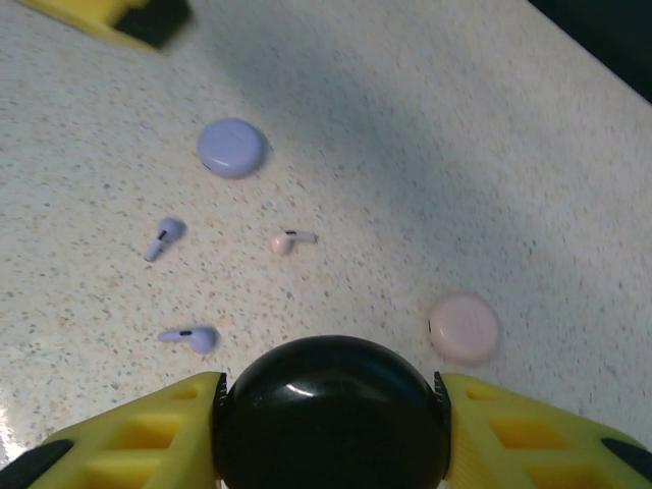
Does the lilac round disc seen at <229, 145> fit in 7 cm of space side to side?
Yes.

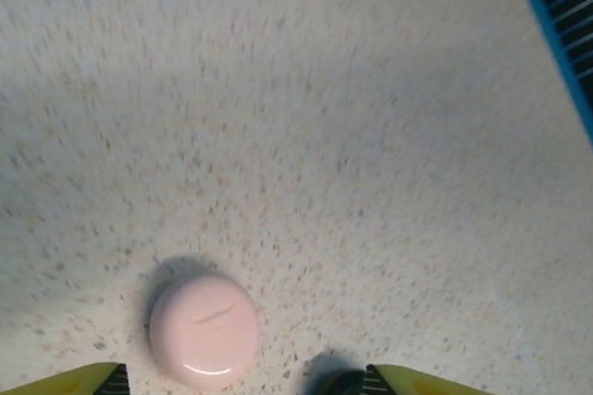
Does the pale pink round charging case fit in 11 cm of space side to side?
Yes.

